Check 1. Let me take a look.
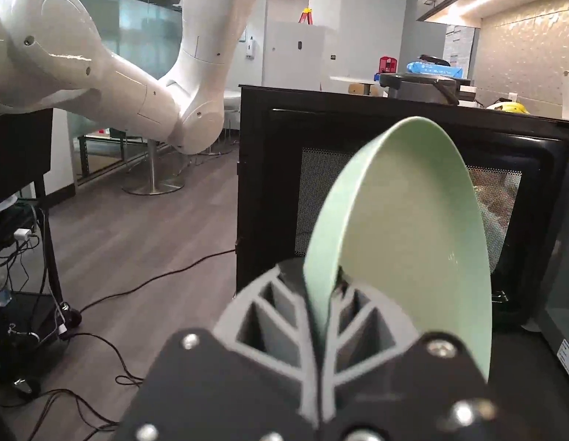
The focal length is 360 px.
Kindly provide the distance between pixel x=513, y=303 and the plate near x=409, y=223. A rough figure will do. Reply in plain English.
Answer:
Estimated: 378 millimetres.
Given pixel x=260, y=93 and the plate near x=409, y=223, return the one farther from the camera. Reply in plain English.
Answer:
Farther: pixel x=260, y=93
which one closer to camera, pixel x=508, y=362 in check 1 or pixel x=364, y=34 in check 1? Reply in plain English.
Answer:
Pixel x=508, y=362 in check 1.
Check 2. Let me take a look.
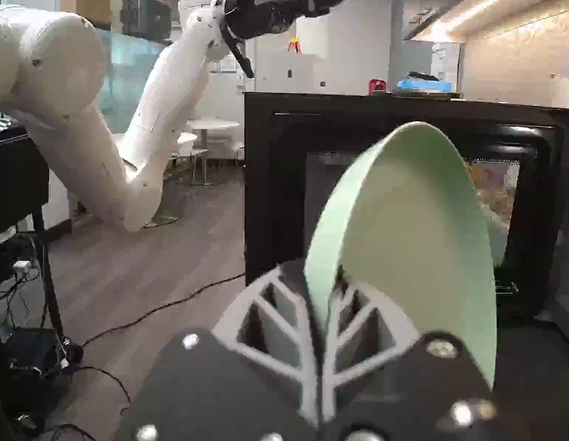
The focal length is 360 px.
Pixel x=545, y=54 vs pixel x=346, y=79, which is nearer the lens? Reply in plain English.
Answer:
I'd say pixel x=545, y=54.
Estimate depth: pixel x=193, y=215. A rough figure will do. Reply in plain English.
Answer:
3585 millimetres from the camera.
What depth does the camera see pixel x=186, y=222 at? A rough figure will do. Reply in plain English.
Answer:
Close to 3384 millimetres.
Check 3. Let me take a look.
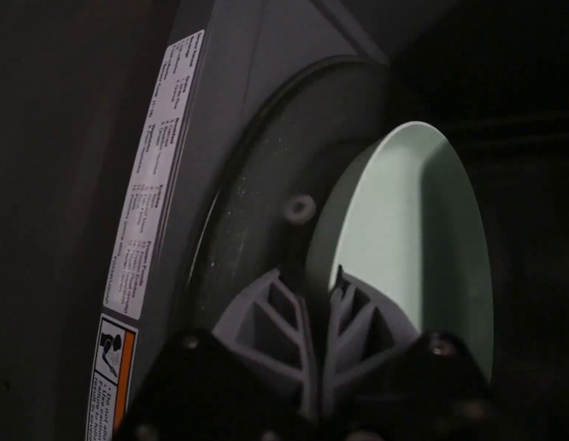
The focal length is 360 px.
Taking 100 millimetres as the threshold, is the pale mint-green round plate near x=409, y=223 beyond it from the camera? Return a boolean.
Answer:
true
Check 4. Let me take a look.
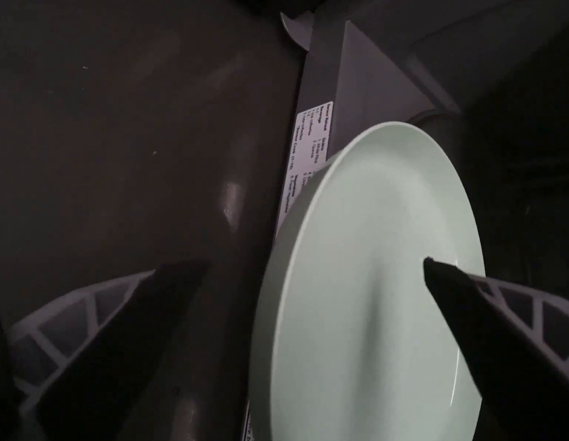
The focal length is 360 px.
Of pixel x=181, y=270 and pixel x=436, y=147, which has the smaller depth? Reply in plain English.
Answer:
Pixel x=181, y=270 is closer.
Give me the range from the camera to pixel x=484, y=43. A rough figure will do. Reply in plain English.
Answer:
197 millimetres from the camera.
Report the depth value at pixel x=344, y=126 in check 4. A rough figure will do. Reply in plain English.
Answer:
It's 187 millimetres away.
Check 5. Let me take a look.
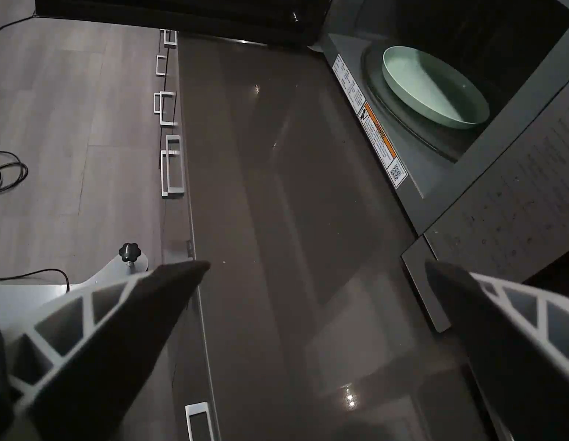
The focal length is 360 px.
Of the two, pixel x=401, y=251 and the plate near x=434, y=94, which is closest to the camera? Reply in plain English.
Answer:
Pixel x=401, y=251.
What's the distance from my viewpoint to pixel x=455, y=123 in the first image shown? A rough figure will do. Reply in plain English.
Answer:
382 millimetres from the camera.
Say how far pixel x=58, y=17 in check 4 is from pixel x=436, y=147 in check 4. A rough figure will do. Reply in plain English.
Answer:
~184 millimetres
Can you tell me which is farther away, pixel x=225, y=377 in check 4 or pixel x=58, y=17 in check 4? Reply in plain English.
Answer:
Pixel x=225, y=377 in check 4 sits farther back.
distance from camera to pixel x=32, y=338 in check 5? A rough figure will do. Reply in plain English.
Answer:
Depth: 69 millimetres.
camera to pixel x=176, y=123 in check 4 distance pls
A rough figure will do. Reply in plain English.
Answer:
The depth is 170 millimetres.
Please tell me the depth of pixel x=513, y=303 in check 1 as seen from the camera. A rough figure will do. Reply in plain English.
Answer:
Estimated at 464 millimetres.
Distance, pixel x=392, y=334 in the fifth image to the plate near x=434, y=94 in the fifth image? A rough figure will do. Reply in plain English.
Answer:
Roughly 352 millimetres in a straight line.
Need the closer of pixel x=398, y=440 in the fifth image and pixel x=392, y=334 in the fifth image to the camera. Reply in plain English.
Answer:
The nearer one is pixel x=398, y=440 in the fifth image.
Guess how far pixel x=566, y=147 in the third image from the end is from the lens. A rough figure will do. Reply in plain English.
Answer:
Maybe 304 millimetres.
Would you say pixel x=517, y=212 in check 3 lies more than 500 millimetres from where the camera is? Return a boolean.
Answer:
false
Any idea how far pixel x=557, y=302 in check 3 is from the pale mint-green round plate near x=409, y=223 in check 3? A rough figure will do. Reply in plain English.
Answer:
Straight line: 229 millimetres.
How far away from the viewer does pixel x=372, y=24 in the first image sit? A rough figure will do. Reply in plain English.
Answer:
I'd say 4433 millimetres.
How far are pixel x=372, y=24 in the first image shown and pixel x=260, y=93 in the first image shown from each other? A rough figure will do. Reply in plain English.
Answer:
Somewhere around 4885 millimetres.
